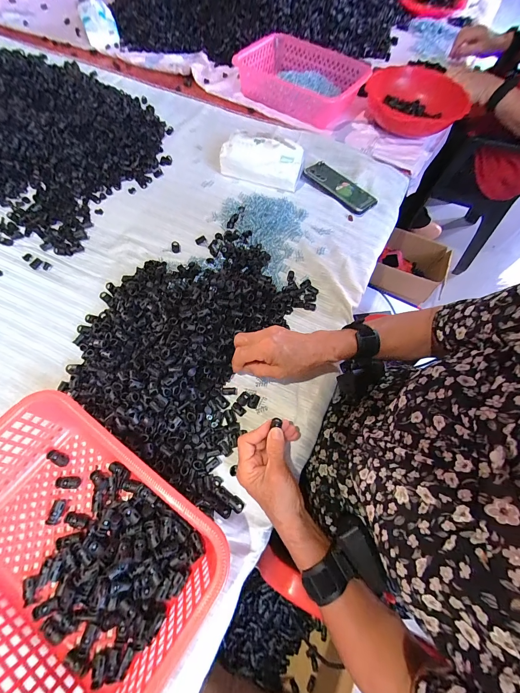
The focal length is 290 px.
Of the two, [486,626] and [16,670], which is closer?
[486,626]

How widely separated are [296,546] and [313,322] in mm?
315

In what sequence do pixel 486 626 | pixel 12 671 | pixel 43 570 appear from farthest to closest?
pixel 43 570, pixel 12 671, pixel 486 626

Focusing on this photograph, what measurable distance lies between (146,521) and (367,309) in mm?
751

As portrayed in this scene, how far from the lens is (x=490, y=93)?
0.748 meters

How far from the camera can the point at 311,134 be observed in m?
0.703

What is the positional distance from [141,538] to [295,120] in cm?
90.8

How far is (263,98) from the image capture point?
733 millimetres

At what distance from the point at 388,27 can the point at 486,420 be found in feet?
4.897

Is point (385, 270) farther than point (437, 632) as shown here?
Yes

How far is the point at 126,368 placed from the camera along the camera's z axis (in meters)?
0.421

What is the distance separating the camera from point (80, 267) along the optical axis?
506 mm

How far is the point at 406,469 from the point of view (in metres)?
0.268

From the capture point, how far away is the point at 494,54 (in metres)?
0.897

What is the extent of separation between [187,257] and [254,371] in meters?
0.266

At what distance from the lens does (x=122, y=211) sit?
0.569 metres

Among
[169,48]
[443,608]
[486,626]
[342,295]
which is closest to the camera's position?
[486,626]

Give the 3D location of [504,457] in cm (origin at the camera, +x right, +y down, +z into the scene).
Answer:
(15.8, 7.2, 18.8)

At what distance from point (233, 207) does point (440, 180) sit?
0.735 m

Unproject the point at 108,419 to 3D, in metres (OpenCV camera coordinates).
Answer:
(-0.199, 0.096, 0.382)

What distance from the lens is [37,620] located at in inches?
12.11

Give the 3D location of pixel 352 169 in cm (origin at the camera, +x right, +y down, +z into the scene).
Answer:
(20.5, -39.2, 64.4)

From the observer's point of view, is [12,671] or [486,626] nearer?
[486,626]
